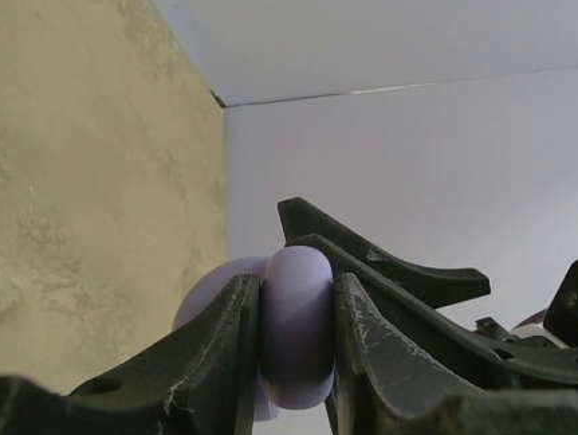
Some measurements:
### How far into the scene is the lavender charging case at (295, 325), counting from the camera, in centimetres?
13.5

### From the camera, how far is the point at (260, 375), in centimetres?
13.9

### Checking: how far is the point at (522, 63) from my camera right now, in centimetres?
81.2

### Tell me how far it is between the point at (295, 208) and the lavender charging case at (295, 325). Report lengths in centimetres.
13.0

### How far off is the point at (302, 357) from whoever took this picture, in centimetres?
13.4

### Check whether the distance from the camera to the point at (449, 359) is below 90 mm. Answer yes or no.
No.

